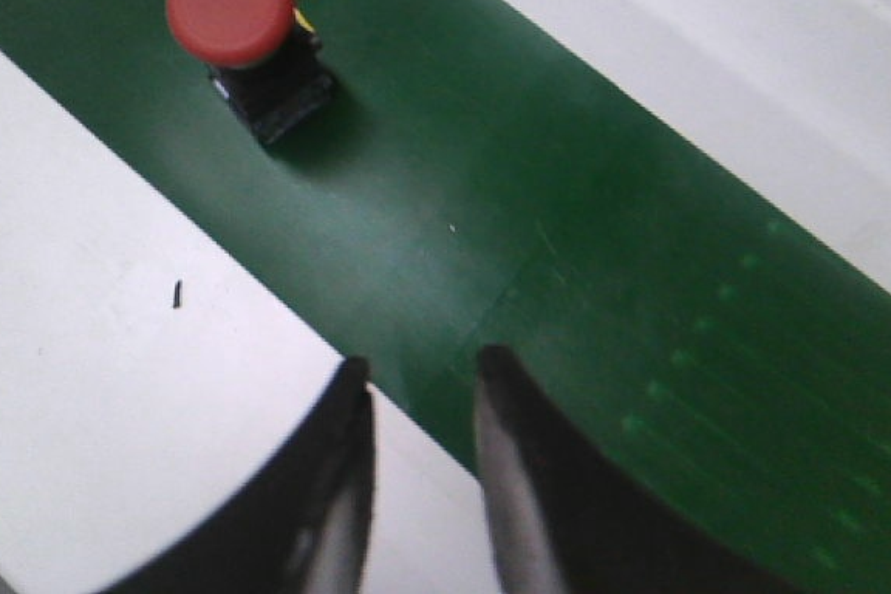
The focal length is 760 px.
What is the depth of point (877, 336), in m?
0.276
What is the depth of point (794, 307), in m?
0.278
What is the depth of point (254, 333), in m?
0.349
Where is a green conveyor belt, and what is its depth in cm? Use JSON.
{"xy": [481, 195], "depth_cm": 29.1}
